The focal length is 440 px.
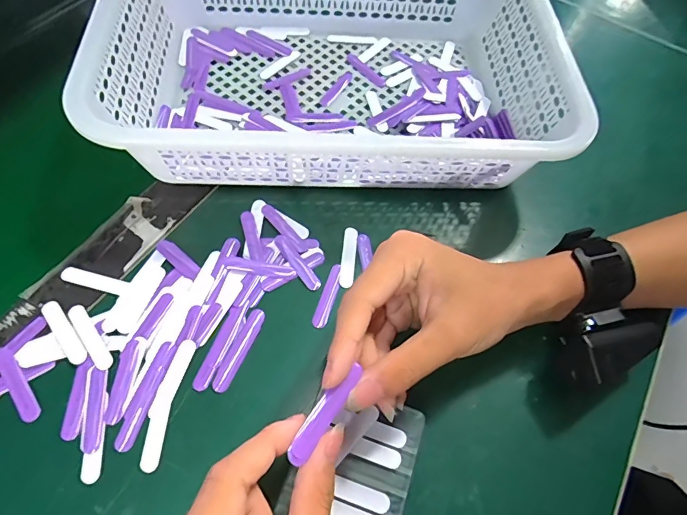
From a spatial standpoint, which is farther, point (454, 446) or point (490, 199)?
point (490, 199)

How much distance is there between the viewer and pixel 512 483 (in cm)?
26.8

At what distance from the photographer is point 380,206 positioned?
35.9 centimetres

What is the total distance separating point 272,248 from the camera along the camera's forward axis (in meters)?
0.330

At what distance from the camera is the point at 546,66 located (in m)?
0.355

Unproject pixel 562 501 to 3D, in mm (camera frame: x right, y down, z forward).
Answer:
(134, 149, 267)

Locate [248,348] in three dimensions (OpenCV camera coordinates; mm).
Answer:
(-63, 61, 293)

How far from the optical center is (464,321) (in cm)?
22.5

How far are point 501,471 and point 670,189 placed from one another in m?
0.302

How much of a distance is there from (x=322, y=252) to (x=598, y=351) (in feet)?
0.632

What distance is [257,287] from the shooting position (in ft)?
1.030

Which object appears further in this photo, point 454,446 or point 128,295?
point 128,295

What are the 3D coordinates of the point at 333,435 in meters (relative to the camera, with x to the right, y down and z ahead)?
(-0.005, 0.083, 0.204)

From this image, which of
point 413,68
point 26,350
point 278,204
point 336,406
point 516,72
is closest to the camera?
point 336,406

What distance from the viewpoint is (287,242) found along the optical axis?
33.4cm

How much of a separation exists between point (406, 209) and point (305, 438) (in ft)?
0.699

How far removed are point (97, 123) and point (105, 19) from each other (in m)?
0.107

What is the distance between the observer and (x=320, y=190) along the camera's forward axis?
0.360 metres

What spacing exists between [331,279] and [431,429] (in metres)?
0.122

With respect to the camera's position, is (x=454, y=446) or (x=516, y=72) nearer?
(x=454, y=446)

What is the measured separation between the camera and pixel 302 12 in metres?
0.445

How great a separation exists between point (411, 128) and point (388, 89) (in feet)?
0.227

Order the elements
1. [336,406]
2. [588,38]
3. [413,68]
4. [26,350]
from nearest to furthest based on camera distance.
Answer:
[336,406], [26,350], [413,68], [588,38]
